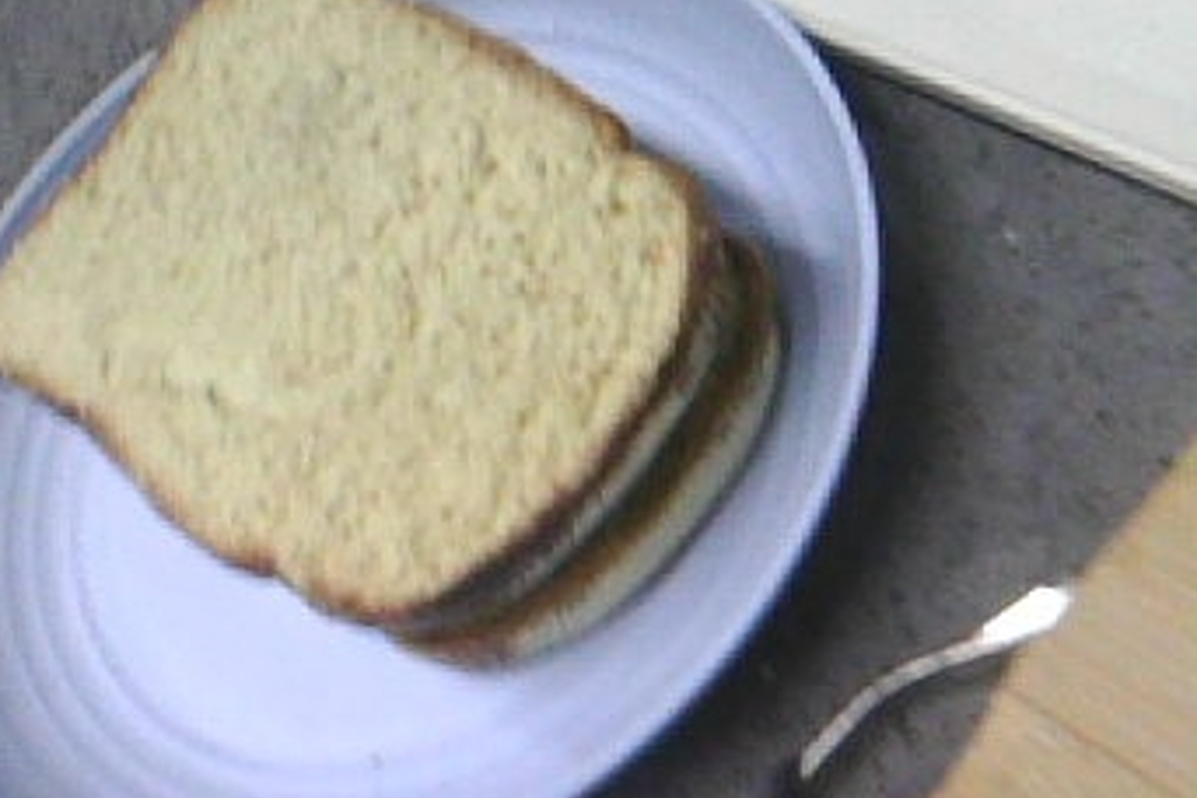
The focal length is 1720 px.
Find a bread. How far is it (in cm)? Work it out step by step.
Pixel: (372, 299)
Opposite edges: (197, 538), (546, 70)
Size in pixels = √((546 − 197)² + (538 − 70)²) = 584 px
Physical size ≈ 10.6 cm
Depth = focal length × physical size / size in pixels = 1720 × 10.6 / 584 = 31.2 cm
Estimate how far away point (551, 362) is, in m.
0.292
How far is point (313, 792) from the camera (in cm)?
33.7
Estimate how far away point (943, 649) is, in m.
0.294
